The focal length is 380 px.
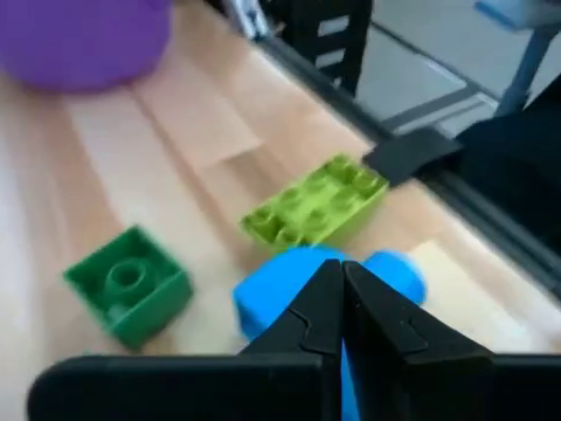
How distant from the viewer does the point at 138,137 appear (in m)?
0.23

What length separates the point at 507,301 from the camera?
0.15 m

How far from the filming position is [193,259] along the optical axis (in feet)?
0.56

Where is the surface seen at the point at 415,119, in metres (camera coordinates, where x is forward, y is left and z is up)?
(1.609, -0.589, 0.395)

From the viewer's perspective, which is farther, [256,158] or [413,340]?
[256,158]

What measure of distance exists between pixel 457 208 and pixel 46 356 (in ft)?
0.63

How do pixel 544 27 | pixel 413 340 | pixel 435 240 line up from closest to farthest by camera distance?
pixel 413 340 < pixel 435 240 < pixel 544 27

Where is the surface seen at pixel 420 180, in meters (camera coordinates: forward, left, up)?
(0.202, -0.077, 0.016)

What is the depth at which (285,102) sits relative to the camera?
0.819ft

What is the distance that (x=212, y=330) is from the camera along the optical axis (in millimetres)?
149

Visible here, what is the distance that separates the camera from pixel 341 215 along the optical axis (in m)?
0.16

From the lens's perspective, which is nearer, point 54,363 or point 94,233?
point 54,363

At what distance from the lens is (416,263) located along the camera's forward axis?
0.17m

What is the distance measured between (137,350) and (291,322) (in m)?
0.10

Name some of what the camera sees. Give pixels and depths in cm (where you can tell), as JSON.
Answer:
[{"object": "dark green brick", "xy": [129, 282], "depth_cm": 14.5}, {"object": "small blue brick", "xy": [278, 296]}, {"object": "light green brick", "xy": [314, 201], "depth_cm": 16.6}, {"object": "black frame rail", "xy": [482, 211], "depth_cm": 18.7}]

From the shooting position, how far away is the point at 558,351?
14.3 cm

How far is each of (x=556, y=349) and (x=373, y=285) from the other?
11.1 centimetres

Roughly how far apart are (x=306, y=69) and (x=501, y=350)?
219mm
